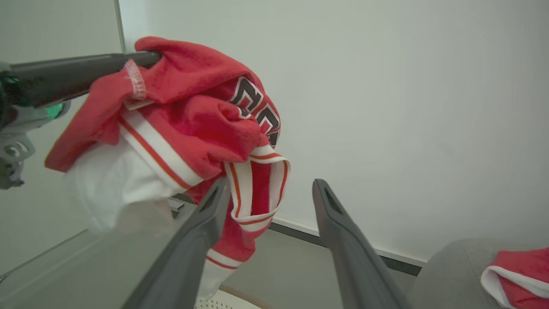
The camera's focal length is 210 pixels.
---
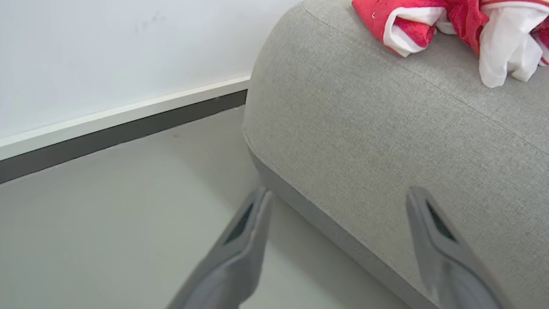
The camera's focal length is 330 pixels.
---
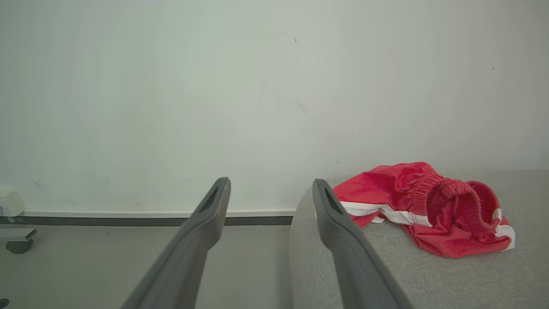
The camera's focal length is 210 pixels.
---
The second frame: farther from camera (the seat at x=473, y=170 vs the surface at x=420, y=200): The seat at x=473, y=170.
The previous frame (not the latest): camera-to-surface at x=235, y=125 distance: 746 mm.
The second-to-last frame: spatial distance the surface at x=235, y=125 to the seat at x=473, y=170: 532 mm.
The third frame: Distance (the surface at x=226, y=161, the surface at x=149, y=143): 235 mm.
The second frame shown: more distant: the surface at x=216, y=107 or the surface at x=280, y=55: The surface at x=216, y=107.
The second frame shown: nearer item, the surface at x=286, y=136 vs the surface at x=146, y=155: The surface at x=286, y=136.
